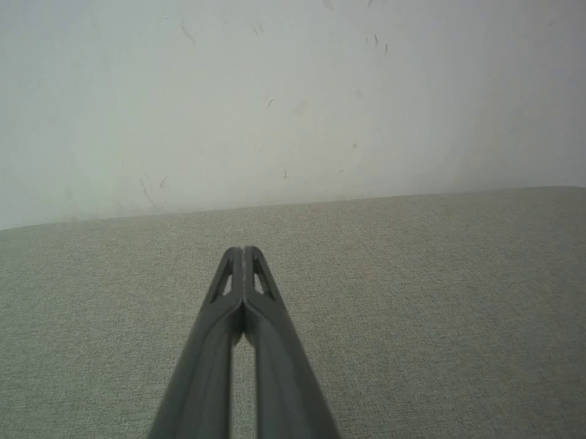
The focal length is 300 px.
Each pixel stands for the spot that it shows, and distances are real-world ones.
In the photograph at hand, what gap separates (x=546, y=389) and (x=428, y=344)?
3.11 inches

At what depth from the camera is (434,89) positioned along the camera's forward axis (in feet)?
1.701

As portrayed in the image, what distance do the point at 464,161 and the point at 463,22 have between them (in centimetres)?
25.0

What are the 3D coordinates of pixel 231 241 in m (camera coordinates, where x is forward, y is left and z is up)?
(0.349, 0.074, -0.027)

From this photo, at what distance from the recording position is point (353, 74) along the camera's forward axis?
1.570ft

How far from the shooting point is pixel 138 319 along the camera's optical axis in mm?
247

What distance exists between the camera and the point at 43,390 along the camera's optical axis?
19.4 cm

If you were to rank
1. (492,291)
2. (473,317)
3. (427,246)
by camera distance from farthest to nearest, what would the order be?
1. (427,246)
2. (492,291)
3. (473,317)

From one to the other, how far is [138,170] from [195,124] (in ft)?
0.449

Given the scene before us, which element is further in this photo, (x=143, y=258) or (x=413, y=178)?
(x=413, y=178)

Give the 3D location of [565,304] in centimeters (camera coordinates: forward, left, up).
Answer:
(28.8, -24.2, -7.6)

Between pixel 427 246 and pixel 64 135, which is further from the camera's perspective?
pixel 64 135

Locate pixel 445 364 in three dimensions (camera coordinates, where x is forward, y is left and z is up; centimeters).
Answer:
(23.2, -11.1, -10.6)

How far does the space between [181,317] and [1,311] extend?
0.190m

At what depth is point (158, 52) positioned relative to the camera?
403 millimetres

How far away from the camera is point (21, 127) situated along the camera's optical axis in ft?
1.374

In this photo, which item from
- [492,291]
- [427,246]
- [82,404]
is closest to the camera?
[82,404]

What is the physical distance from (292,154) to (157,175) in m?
0.248

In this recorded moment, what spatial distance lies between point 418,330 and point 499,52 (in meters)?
0.493

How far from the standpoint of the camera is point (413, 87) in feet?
1.674

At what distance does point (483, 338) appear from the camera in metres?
0.252

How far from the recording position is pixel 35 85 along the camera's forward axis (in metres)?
0.391

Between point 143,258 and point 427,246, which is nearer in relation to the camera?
point 143,258
